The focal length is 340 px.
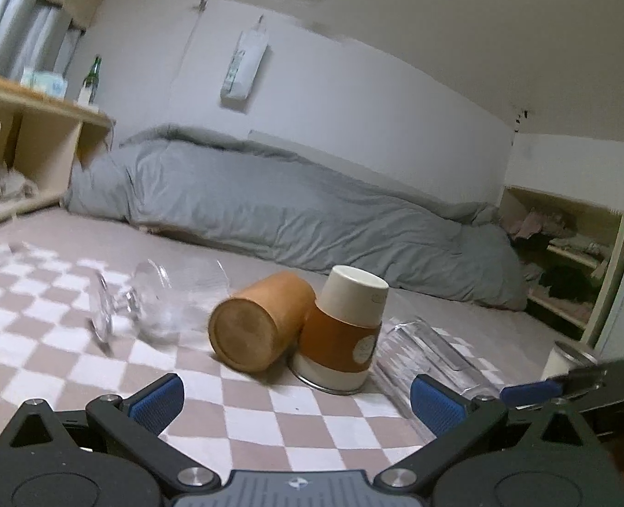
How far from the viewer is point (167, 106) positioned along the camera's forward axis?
119.4 centimetres

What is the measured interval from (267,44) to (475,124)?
42.60 inches

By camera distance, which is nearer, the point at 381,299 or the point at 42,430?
the point at 42,430

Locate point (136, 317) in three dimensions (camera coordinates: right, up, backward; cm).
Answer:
(-16.1, -5.5, -28.2)

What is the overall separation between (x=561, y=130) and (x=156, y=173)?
1.764 metres

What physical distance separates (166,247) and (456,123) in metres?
1.453

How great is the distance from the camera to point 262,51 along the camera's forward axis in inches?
45.31

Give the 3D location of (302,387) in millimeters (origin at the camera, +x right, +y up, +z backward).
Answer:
(-8, -116, -281)

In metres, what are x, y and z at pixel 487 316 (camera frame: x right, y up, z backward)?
(0.650, -0.215, -1.138)

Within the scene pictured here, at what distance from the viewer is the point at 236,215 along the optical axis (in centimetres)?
98.0

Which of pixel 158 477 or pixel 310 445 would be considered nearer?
pixel 158 477

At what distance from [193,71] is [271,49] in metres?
0.324

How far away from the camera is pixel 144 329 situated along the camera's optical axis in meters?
0.278

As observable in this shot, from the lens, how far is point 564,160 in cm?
131.2

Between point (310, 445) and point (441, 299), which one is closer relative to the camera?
point (310, 445)

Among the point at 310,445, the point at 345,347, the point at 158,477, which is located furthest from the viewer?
the point at 345,347

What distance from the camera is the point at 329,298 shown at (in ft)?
0.965

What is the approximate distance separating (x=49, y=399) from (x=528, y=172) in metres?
1.985

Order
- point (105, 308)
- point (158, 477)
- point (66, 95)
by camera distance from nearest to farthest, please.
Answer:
point (158, 477)
point (105, 308)
point (66, 95)

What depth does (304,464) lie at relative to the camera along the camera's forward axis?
190 mm

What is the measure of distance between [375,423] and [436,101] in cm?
160.3

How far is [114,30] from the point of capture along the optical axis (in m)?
1.036

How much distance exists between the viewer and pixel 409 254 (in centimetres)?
121.1
